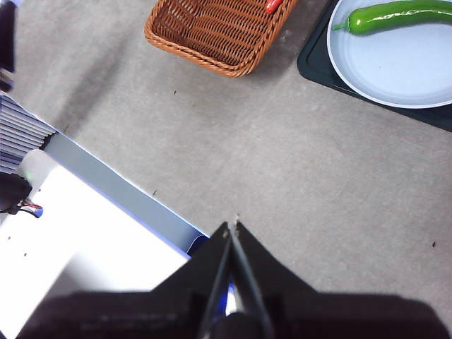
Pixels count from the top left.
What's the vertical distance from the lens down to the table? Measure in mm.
~389 mm
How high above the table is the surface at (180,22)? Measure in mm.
~25 mm
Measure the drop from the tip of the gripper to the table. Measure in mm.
~269 mm
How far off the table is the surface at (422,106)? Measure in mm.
~19 mm
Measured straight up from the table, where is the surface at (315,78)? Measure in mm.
~0 mm
